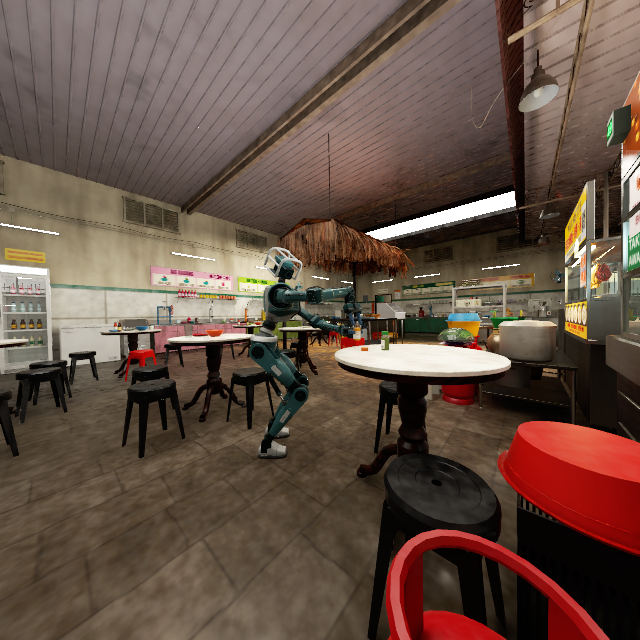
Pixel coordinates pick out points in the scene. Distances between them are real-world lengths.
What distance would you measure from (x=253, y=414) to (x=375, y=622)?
178.3cm

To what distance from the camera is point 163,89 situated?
3245 millimetres

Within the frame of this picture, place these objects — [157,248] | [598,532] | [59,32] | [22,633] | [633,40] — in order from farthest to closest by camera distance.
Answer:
[157,248]
[59,32]
[633,40]
[22,633]
[598,532]

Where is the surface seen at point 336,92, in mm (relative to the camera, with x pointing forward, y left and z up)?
(3184, -226, 3115)

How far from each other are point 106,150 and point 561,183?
8.988m

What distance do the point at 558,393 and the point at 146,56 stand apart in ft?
19.254

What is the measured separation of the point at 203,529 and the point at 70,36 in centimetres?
496.5

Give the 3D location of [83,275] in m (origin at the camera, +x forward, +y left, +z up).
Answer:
(5.238, 5.328, 1.002)

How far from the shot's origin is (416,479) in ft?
2.308

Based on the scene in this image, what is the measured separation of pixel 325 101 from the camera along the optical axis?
130.50 inches

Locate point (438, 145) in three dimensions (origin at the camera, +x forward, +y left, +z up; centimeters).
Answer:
(448.9, -228.8, 336.9)

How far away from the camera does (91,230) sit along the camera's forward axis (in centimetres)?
533.6

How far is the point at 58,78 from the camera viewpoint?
3060 mm

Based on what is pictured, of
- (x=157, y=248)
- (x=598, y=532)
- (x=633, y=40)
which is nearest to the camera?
(x=598, y=532)

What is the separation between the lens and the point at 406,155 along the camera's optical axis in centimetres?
475.3

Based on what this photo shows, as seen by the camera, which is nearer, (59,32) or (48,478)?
(48,478)

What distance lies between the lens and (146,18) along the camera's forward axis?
2.472m

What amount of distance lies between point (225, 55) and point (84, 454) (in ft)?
14.374

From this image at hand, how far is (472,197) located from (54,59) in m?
8.397

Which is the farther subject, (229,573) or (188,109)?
(188,109)

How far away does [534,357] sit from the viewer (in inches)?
80.17

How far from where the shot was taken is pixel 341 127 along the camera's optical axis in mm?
3992

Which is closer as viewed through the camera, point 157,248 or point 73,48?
point 73,48
